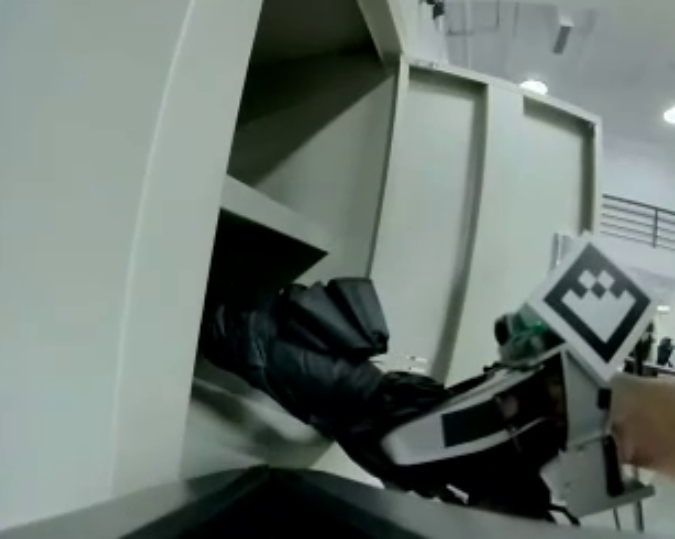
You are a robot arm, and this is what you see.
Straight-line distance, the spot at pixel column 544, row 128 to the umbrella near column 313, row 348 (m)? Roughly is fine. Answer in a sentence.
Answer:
The umbrella near column 313, row 348 lies at a distance from the spot at pixel column 544, row 128 of about 0.36 metres.
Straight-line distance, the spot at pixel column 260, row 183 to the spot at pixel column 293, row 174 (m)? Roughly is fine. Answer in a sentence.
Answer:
The spot at pixel column 293, row 174 lies at a distance from the spot at pixel column 260, row 183 of about 0.05 metres.
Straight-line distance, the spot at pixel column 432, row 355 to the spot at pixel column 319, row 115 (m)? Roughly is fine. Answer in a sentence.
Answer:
The spot at pixel column 319, row 115 lies at a distance from the spot at pixel column 432, row 355 of about 0.30 metres.
